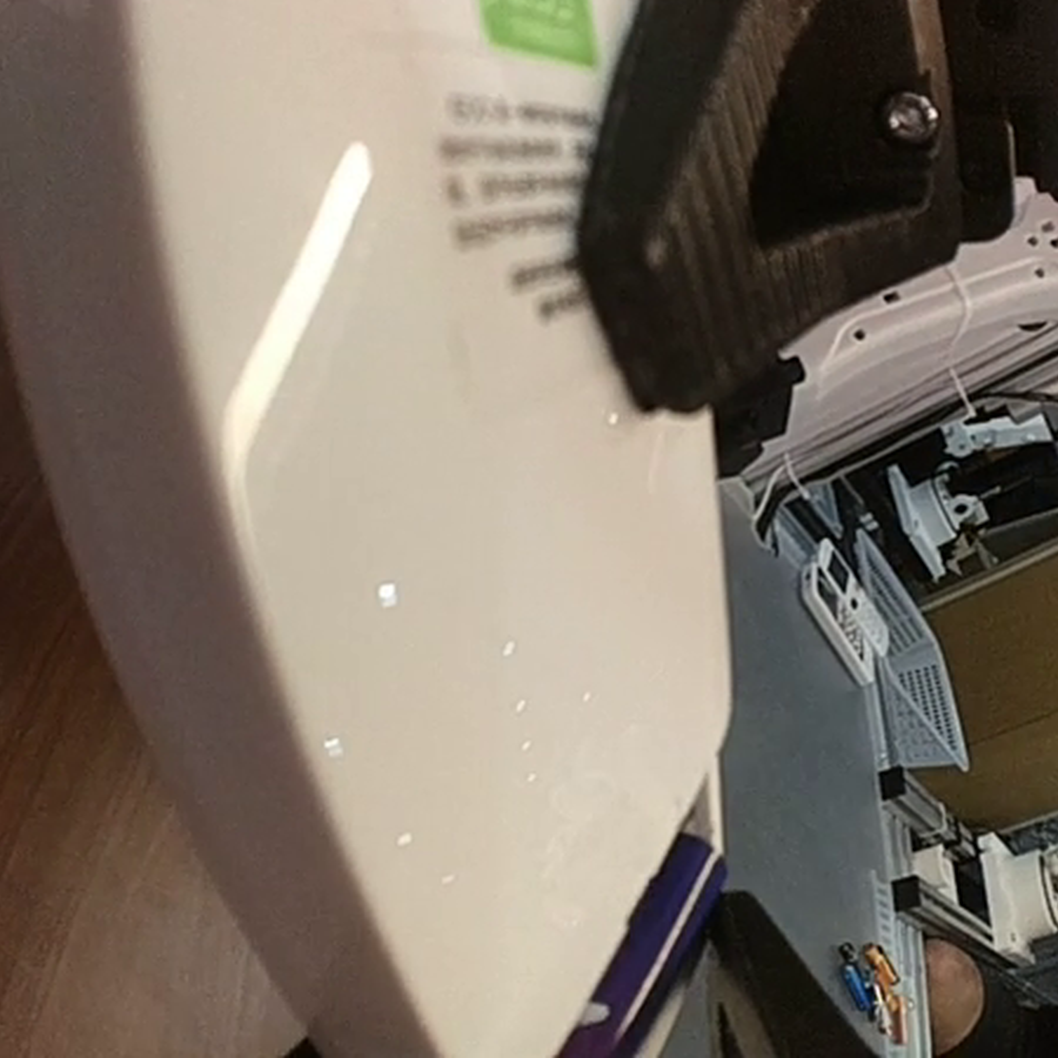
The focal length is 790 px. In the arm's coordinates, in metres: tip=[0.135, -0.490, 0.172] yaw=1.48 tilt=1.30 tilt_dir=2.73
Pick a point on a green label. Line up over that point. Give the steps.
Green label: pixel (537, 5)
Going straight down, the gripper lands at: (142, 964)
Gap right in the image ≈ -0.073 m (as if seen from straight overhead; perspective puts the point's pixel right of the landing spot)
Gap up in the image ≈ 0.023 m
Image right, in the arm's axes = (cos(yaw), sin(yaw)) = (cos(1.48), sin(1.48)) = (0.091, 0.996)
Image up, in the arm's axes = (-sin(yaw), cos(yaw)) = (-0.996, 0.091)
Move = gap right × image right + gap up × image up = -0.073 × (0.091, 0.996) + 0.023 × (-0.996, 0.091) = (-0.030, -0.071) m
Target = tip + move = (0.135, -0.490) + (-0.030, -0.071) = (0.105, -0.561) m
Distance to move = √((-0.030)² + (-0.071)²) = 0.077 m
Lined up before moving (within 0.02 m)? 0.077 ≥ 0.02, so no
